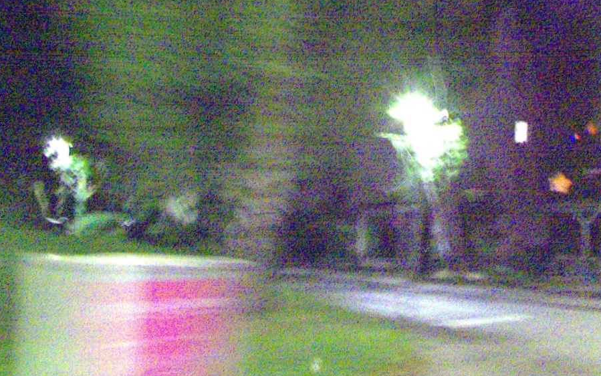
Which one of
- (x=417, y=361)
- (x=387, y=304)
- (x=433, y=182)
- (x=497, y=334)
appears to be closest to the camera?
(x=417, y=361)

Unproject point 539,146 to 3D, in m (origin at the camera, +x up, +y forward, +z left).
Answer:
(2.21, 37.05, -13.46)

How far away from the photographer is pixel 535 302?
16.9m

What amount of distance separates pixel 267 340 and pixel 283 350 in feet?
0.94

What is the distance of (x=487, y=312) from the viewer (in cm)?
1396

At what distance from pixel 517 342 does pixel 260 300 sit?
399 centimetres

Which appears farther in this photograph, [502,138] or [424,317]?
[502,138]

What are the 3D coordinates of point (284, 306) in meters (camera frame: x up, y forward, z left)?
(-1.48, 8.50, 0.19)

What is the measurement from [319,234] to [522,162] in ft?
39.5

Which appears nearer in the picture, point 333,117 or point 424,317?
point 333,117

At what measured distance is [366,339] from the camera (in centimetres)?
710

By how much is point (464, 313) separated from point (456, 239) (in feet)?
38.9

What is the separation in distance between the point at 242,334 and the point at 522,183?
32.2 metres

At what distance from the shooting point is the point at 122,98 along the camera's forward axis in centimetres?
610

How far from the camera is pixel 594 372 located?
308 inches

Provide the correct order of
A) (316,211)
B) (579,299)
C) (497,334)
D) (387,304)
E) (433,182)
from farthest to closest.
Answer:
(316,211), (433,182), (579,299), (387,304), (497,334)

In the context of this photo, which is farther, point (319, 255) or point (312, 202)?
point (312, 202)

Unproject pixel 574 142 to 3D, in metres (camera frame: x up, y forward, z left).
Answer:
(1.88, 28.49, -11.85)

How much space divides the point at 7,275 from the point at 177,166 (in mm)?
2217

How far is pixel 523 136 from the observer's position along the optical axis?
36496 mm

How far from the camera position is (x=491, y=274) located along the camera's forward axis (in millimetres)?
22962

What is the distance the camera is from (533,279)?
22895mm

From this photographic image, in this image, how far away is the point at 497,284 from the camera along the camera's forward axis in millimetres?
20989
